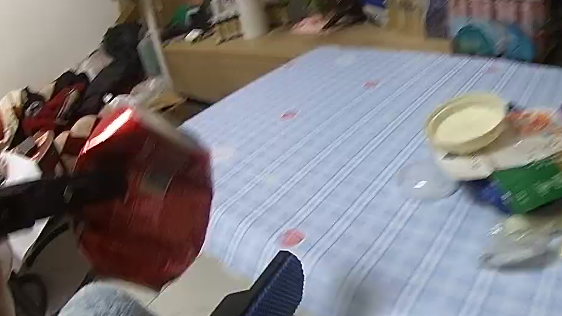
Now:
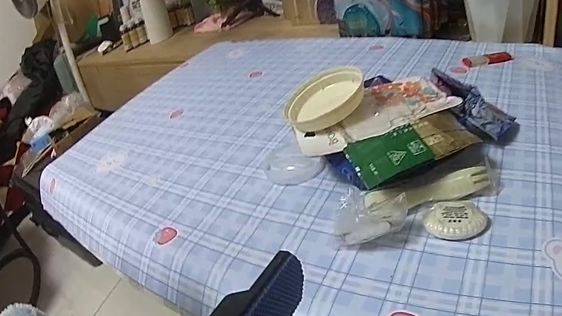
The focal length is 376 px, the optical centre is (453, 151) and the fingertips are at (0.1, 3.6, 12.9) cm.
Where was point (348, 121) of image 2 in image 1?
[490, 147]
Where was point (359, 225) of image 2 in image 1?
[507, 249]
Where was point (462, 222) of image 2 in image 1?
out of view
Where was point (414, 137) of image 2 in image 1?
[556, 171]
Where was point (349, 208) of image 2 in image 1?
[501, 233]
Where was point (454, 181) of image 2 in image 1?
out of view
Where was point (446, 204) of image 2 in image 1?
out of view
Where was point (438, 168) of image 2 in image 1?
out of view
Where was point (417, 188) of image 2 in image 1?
[554, 217]
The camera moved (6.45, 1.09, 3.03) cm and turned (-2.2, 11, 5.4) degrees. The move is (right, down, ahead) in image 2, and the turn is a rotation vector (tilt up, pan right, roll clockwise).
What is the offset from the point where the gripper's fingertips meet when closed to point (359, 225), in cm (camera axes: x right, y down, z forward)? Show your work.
Match in image 1: (507, 249)
Lens distortion: small
Without the rotation = (507, 249) rotated by (2.2, -11, -5.4) degrees = (442, 231)
Disparity in x = 442 - 359 = 83 px
Pixels from centre = 442 - 453 = -11 px
Depth = (focal length × move right - pixels from centre × move ahead) / disparity = (376 × 6.45 - (-11) × 3.03) / 83 = (2425.2 - (-33.33)) / 83 = 2458.53 / 83 = 29.6 cm
Right of the camera ≈ -7.7 cm
Down from the camera ≈ 6.1 cm
Offset = (right, down, depth) - fingertips = (-7.7, 6.1, 29.6) - (0.1, 3.6, 12.9) = (-7.8, 2.5, 16.7) cm
Is that point where the fingertips would close? no
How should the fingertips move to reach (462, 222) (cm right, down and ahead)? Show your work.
Match in image 1: out of view, so can't triangulate
Depth ≈ 29.9 cm
Right of the camera = (x - centre x) × depth / focal length = (462 - 453) × 29.9 / 376 = 0.7 cm
Down from the camera = (y - centre y) × depth / focal length = (222 - 151) × 29.9 / 376 = 5.6 cm
Offset = (right, down, depth) - fingertips = (0.7, 5.6, 29.9) - (0.1, 3.6, 12.9) = (0.6, 2.0, 17.0) cm
Is that point where the fingertips would close? no
